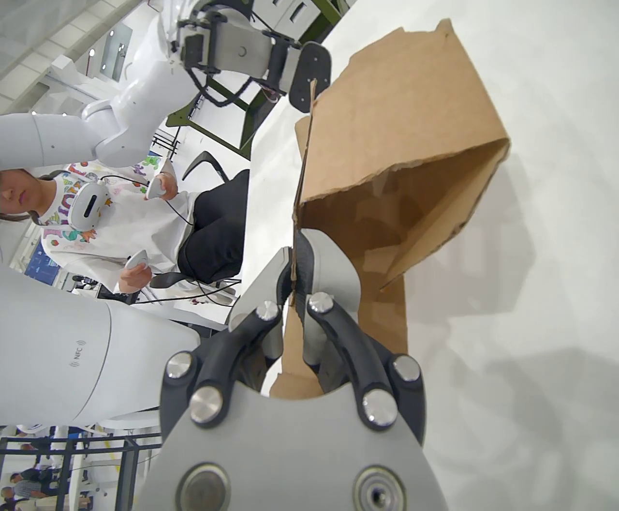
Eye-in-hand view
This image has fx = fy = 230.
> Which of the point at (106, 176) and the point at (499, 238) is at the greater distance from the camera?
The point at (106, 176).
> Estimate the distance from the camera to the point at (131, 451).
114.3 centimetres.
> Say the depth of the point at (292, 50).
21.9 centimetres.
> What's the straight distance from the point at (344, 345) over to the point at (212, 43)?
26.9 centimetres.
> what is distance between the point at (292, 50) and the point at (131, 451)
194.6 centimetres.
